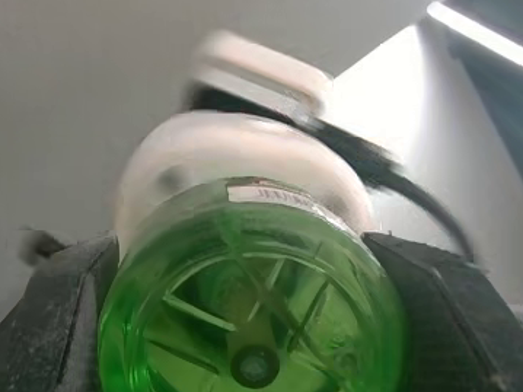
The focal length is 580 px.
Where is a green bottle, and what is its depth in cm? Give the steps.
Pixel: (252, 362)
Edges: (100, 329), (406, 345)
Span in the image = sqrt((406 - 100)^2 + (345 - 329)^2) = 306 px
Physical span ≈ 4.2 cm
Depth = focal length * physical span / span in the image = 580 * 4.2 / 306 = 8.0 cm
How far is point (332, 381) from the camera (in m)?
0.081
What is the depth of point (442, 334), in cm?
7.0
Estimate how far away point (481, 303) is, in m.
0.070
